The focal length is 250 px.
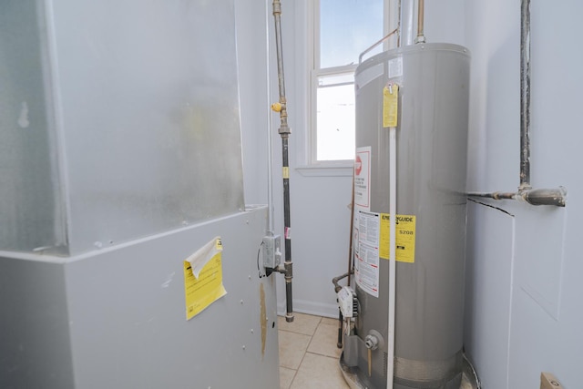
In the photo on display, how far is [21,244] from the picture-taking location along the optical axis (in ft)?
1.17

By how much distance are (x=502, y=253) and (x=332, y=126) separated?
1211 millimetres

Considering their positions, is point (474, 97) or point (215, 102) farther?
point (474, 97)

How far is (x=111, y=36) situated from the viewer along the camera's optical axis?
1.29ft

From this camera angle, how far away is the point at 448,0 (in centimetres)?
139

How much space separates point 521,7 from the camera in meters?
0.67

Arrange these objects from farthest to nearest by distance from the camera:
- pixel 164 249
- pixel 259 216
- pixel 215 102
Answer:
pixel 259 216 > pixel 215 102 > pixel 164 249

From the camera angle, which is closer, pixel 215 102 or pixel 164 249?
pixel 164 249

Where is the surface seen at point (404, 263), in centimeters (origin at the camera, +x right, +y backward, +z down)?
(42, -94, 26)

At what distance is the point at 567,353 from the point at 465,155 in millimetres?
648

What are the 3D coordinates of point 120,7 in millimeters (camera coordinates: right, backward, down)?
(-273, -407, -299)

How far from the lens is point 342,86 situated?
174 centimetres

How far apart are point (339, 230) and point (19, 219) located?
4.98ft

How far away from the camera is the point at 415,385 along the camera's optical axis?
962 mm

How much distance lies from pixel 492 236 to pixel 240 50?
1579mm

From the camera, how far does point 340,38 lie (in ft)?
5.58

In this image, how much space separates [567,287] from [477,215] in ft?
2.01

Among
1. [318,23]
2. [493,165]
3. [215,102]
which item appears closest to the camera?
[215,102]

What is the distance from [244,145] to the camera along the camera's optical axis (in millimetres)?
1635

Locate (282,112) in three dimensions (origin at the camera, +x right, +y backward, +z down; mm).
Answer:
(-40, -1182, -381)

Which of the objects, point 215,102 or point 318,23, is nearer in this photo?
point 215,102

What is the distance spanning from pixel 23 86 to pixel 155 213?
0.25m

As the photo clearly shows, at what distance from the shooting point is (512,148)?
2.67ft
